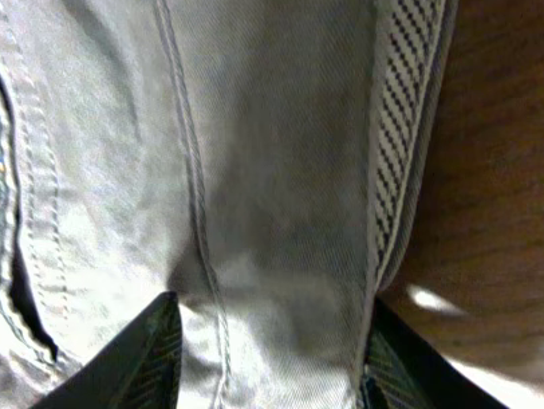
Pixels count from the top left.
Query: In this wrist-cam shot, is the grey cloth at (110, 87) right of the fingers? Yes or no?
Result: No.
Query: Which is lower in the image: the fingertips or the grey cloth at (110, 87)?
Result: The fingertips.
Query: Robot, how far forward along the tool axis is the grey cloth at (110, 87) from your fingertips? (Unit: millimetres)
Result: About 24mm.
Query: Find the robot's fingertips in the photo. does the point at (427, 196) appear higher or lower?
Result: Higher.
